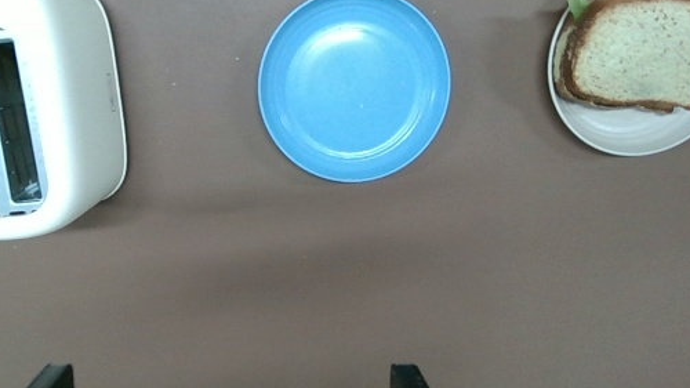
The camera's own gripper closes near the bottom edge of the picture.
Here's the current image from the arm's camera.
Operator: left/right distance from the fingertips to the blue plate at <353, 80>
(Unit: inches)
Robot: right 4.0 in
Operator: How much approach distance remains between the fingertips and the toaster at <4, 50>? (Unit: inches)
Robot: 11.6 in
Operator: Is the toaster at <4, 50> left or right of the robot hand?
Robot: left
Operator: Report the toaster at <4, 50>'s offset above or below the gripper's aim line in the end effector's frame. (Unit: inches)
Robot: up 5.5 in
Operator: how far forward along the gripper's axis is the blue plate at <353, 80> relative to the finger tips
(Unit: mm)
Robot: 417 mm
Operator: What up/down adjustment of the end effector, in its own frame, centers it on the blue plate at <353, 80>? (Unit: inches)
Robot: up 4.9 in
